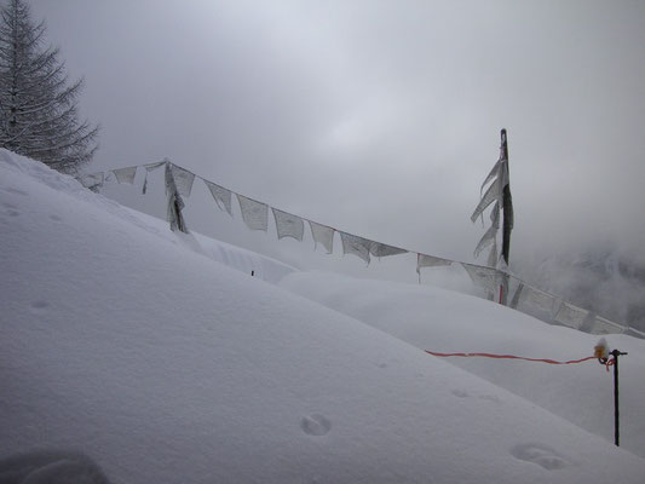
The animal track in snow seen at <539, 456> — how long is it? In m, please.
0.24 m
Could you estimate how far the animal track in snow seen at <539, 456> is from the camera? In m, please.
1.61 m
